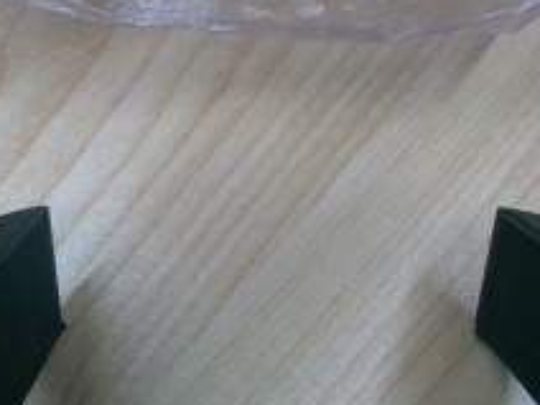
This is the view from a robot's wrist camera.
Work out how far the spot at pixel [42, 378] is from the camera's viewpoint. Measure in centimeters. 9.6 centimeters
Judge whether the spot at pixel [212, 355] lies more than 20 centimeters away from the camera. nope
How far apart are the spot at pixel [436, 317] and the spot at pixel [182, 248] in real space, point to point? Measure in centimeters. 5.1 centimeters
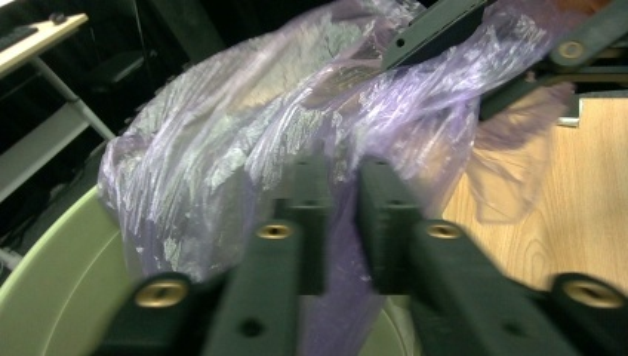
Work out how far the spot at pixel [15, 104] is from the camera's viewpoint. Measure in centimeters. 158.2 centimeters
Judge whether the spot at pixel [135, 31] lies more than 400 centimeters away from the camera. nope
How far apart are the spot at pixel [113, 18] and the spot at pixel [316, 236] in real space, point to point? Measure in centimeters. 225.2 centimeters
